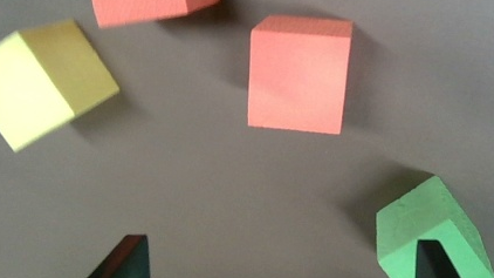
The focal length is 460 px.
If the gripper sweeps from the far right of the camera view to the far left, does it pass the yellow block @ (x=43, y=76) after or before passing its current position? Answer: after
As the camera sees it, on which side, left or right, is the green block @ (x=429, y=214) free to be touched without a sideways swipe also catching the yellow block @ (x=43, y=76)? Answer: right
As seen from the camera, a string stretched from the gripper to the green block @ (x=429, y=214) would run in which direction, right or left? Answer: right
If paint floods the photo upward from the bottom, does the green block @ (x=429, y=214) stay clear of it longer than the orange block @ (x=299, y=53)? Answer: no
